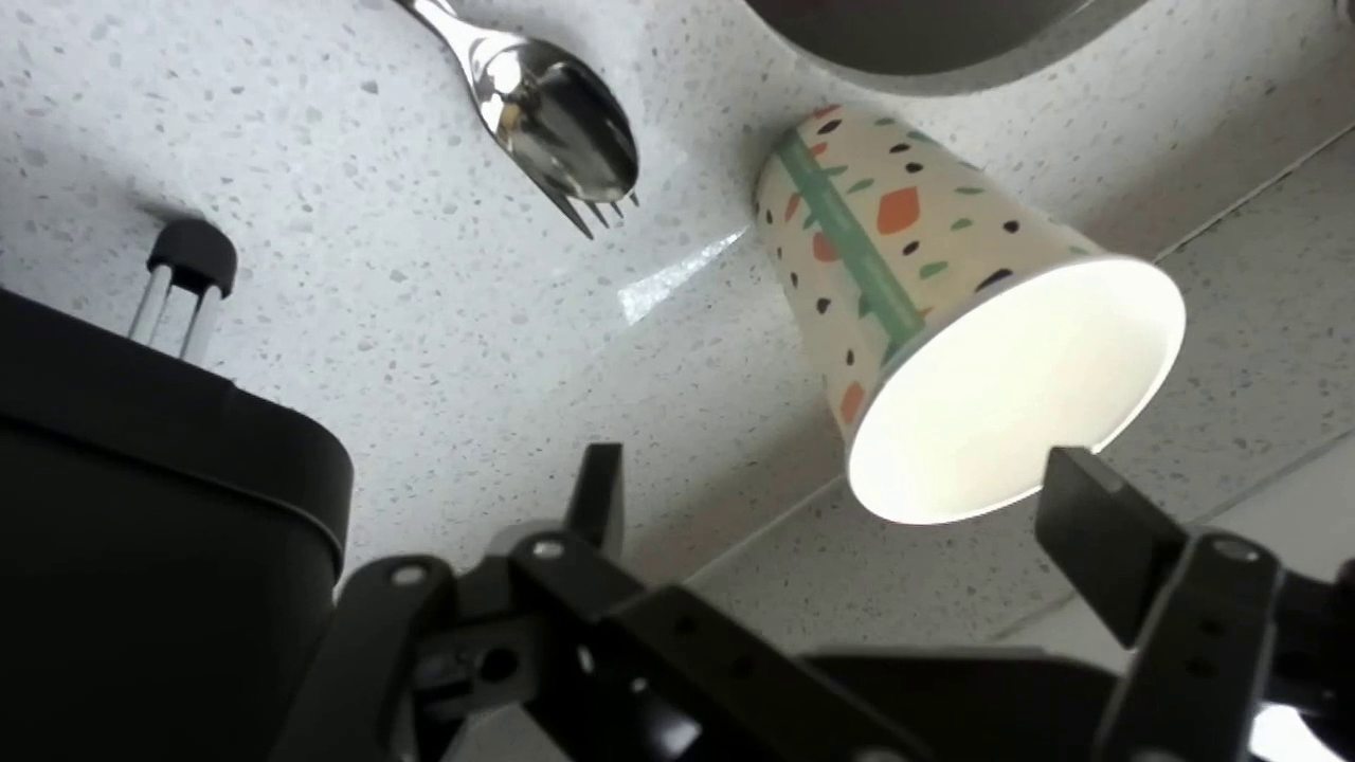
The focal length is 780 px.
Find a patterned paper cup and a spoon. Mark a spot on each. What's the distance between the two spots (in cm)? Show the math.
Patterned paper cup: pixel (990, 331), depth ≈ 17.6 cm
Spoon: pixel (547, 107), depth ≈ 19.9 cm
Gap across the image ≈ 12.0 cm
Depth gap = 19.9 - 17.6 = 2.3 cm
Total distance = √(gap across the image² + depth gap²) = √(12.0² + 2.3²) = 12.2 cm
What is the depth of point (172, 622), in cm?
14.1
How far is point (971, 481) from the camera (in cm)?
21.3
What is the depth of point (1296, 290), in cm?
31.3
